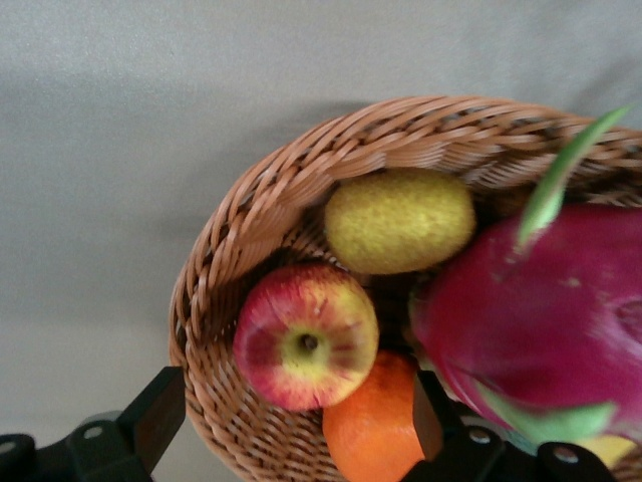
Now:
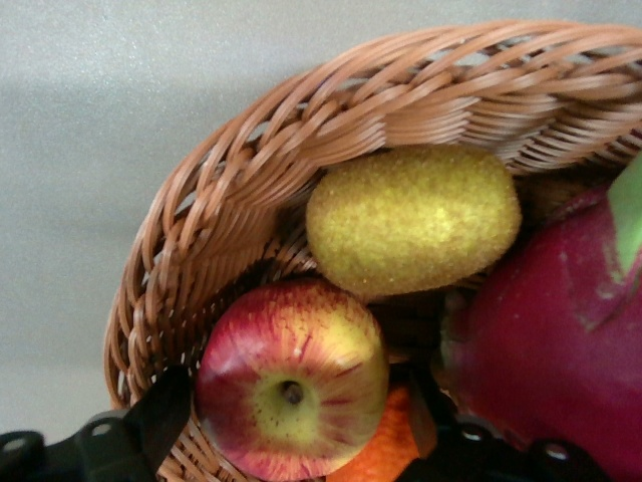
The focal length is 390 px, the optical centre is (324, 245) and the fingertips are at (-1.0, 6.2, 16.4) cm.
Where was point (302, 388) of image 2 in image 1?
[316, 340]
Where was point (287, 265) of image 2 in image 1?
[300, 252]
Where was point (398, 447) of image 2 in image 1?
[382, 390]
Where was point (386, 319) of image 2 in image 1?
[374, 297]
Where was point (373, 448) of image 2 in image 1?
[364, 390]
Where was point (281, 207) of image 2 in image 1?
[303, 207]
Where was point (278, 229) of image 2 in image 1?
[297, 224]
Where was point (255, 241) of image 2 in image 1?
[279, 232]
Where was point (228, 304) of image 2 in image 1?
[256, 279]
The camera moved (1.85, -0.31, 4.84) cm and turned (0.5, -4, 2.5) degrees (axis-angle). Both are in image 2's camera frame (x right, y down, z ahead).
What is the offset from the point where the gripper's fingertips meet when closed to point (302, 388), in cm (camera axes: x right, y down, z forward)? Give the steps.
In image 1: (316, 340)
Lens distortion: small
Corrected for the turn = (316, 340) rotated by (-0.5, 4, -2.5) degrees = (347, 343)
Disparity in x = 347 − 302 = 45 px
Pixels from centre = 347 − 324 = 23 px
Depth = (focal length × move right − pixels from centre × move ahead) ÷ disparity = (390 × 1.85 − 23 × 4.84) ÷ 45 = (721.5 − 111.32) ÷ 45 = 610.18 ÷ 45 = 13.6 cm
Right of the camera = (x − centre x) × depth ÷ focal length = (302 − 324) × 13.6 ÷ 390 = -0.8 cm
Down from the camera = (y − centre y) × depth ÷ focal length = (388 − 245) × 13.6 ÷ 390 = 5.0 cm
Offset = (right, down, depth) − fingertips = (-0.8, 5.0, 13.6) − (-1.0, 6.2, 16.4) = (0.2, -1.2, -2.8) cm
Would closing now pinch that exact spot? maybe
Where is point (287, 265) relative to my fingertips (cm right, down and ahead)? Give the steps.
In image 1: (300, 252)
Lens distortion: small
Corrected for the turn = (300, 252) rotated by (-0.5, 4, -2.5) degrees = (328, 256)
Disparity in x = 328 − 287 = 41 px
Pixels from centre = 328 − 324 = 4 px
Depth = (focal length × move right − pixels from centre × move ahead) ÷ disparity = (390 × 1.85 − 4 × 4.84) ÷ 41 = (721.5 − 19.36) ÷ 41 = 702.14 ÷ 41 = 17.1 cm
Right of the camera = (x − centre x) × depth ÷ focal length = (287 − 324) × 17.1 ÷ 390 = -1.6 cm
Down from the camera = (y − centre y) × depth ÷ focal length = (265 − 245) × 17.1 ÷ 390 = 0.9 cm
Offset = (right, down, depth) − fingertips = (-1.6, 0.9, 17.1) − (-1.0, 6.2, 16.4) = (-0.6, -5.3, 0.7) cm
Would closing now pinch that exact spot? no
